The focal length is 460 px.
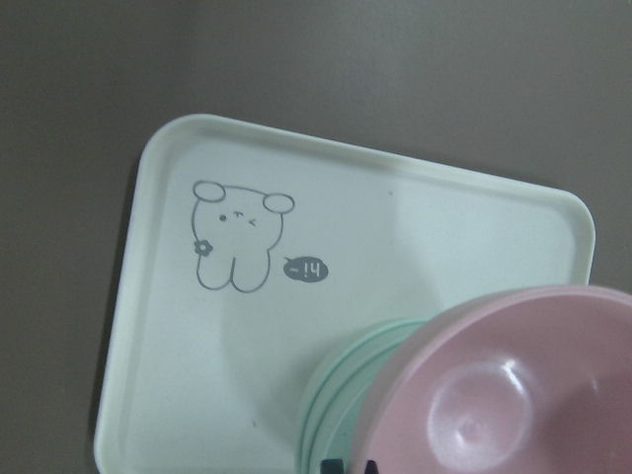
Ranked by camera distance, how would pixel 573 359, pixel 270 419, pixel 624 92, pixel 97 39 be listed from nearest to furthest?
pixel 573 359
pixel 97 39
pixel 270 419
pixel 624 92

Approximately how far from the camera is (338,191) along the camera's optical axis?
0.287m

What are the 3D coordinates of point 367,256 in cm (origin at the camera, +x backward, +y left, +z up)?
(-29.5, -3.3, -1.1)

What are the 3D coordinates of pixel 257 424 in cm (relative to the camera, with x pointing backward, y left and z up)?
(-28.1, 3.6, -11.3)

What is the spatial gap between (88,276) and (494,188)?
0.261 metres

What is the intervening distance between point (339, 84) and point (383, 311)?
0.482 ft

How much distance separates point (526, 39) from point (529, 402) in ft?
0.799

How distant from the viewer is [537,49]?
32.2 centimetres

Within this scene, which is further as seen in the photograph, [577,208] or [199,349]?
[577,208]

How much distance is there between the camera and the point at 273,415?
28.4 centimetres

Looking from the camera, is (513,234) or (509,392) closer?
(509,392)

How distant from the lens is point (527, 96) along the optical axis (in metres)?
0.322

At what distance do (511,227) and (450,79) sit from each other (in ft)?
0.360

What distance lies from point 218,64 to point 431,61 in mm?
137

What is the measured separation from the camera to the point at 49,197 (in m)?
0.246

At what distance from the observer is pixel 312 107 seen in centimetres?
28.1

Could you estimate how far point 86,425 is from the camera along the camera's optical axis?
256mm

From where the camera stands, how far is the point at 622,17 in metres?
0.341

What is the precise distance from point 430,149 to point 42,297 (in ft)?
0.810

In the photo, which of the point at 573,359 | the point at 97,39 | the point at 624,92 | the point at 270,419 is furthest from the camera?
the point at 624,92

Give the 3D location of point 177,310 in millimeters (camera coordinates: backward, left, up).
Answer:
(-265, 80, -41)

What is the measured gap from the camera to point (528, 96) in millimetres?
322
